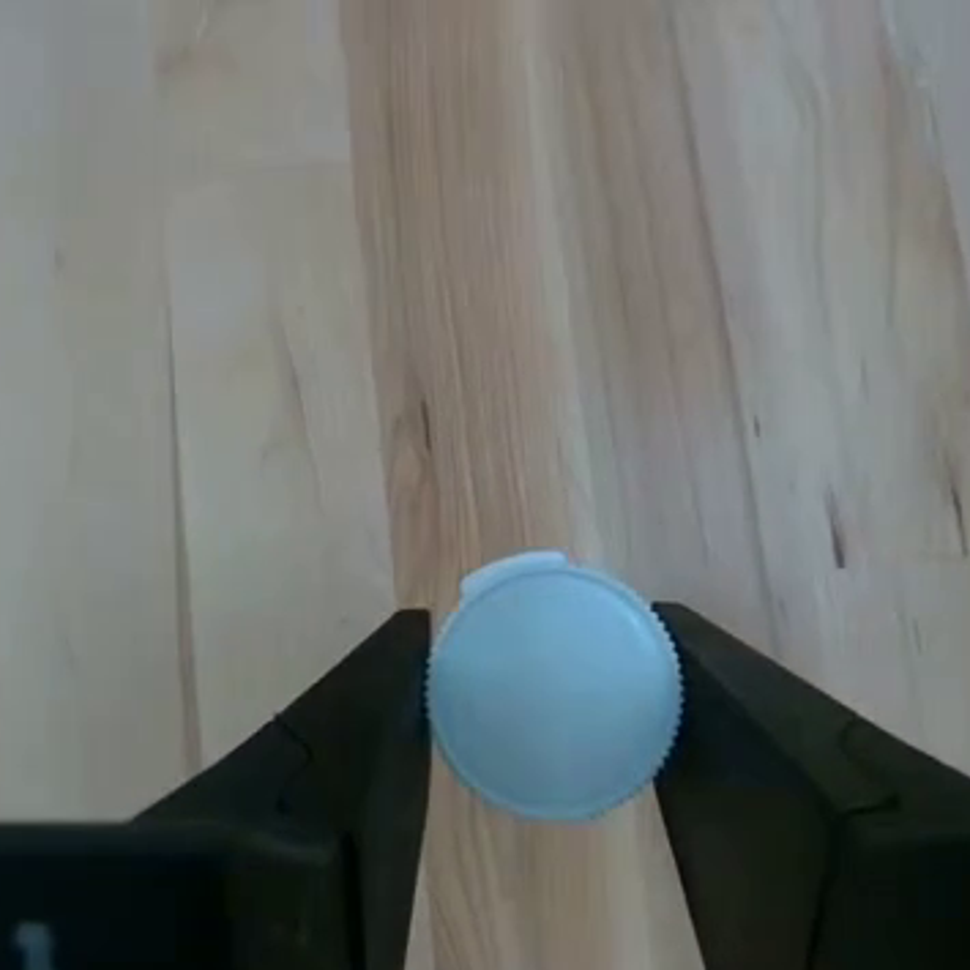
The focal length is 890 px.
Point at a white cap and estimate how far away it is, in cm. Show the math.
Pixel: (556, 668)
Edges: (497, 805), (610, 577)
Span in pixels = √((610 − 497)² + (805 − 577)²) = 254 px
Physical span ≈ 2.6 cm
Distance = focal length × physical span / span in pixels = 890 × 2.6 / 254 = 9.1 cm
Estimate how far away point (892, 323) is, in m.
0.191
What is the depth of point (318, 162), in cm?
19.9
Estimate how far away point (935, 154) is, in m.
0.196
